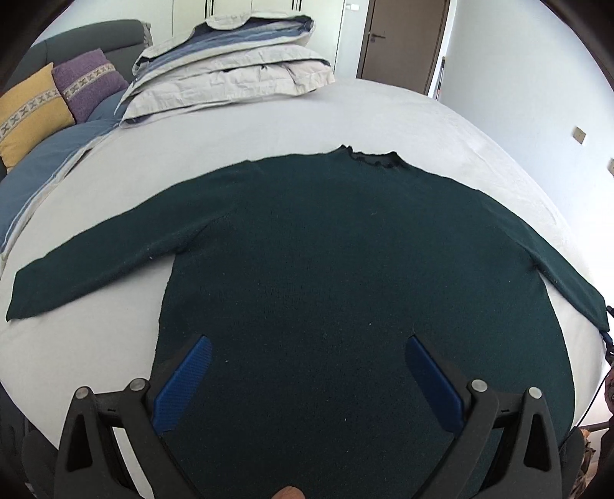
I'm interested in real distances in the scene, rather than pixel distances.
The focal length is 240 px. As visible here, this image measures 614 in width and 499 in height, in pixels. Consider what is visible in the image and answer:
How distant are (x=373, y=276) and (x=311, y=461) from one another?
0.159 meters

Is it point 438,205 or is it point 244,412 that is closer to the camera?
point 244,412

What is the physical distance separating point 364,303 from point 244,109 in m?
0.598

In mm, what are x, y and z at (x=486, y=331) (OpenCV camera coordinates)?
(178, 66, 179)

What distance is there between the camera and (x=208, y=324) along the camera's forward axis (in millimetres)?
170

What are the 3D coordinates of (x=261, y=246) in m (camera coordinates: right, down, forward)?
(-0.044, -0.018, 0.218)

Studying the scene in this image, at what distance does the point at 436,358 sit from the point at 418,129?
0.679 m

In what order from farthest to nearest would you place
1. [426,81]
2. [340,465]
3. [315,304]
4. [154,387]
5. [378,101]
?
[426,81] → [378,101] → [315,304] → [340,465] → [154,387]

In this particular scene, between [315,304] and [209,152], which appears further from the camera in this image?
[209,152]

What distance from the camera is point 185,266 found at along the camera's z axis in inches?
7.90

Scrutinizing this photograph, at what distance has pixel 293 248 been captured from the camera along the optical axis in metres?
0.220

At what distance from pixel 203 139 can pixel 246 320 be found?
0.403m

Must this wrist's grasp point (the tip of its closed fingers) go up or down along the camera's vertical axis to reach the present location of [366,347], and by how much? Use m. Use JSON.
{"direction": "down", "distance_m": 0.027}

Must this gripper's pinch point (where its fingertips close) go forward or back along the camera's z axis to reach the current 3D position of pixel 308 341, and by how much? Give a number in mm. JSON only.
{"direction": "forward", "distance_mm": 38}

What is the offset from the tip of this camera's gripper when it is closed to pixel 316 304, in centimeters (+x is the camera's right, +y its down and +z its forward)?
(0.7, -0.3, 5.7)

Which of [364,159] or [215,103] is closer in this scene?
[364,159]

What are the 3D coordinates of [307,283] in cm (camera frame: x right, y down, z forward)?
(0.0, 1.5, 20.0)

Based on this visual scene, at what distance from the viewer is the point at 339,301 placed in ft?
0.622

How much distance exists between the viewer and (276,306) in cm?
18.4

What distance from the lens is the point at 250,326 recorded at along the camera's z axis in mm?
172

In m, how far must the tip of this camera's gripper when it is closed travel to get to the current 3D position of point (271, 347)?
0.050

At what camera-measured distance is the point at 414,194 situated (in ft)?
0.984

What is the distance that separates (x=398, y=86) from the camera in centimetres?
201.0

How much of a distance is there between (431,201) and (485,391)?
291 mm

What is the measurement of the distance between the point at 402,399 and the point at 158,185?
0.403 m

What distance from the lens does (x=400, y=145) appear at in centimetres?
44.3

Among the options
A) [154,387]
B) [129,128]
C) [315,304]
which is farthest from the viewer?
[129,128]
